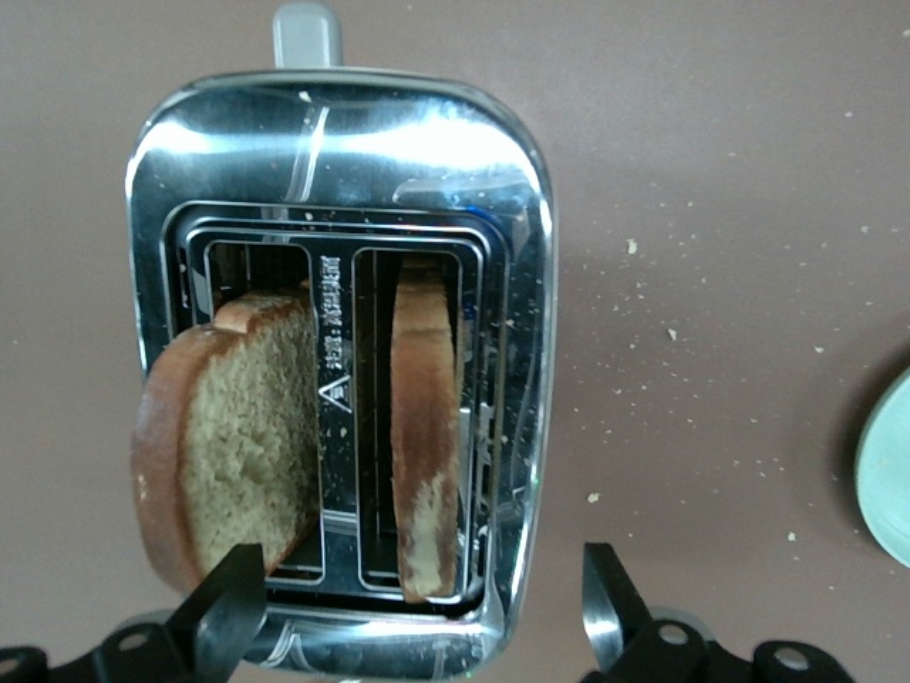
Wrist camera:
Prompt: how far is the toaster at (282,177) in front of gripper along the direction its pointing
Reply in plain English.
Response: Only counting the approach direction, the toaster at (282,177) is forward of the fingertip plane by 2.3 centimetres.

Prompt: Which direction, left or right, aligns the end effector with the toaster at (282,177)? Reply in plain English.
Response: The toaster at (282,177) is positioned to the gripper's left.

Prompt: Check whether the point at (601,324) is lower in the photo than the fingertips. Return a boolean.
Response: False.

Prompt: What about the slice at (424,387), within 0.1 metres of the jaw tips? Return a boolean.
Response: True

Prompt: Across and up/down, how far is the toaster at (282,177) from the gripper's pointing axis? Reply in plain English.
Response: To line the gripper up with the toaster at (282,177) in its own frame, it should move 4.7 centimetres left and 11.5 centimetres up.

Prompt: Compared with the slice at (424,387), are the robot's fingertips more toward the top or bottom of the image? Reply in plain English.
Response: The robot's fingertips are closer to the bottom edge than the slice at (424,387).

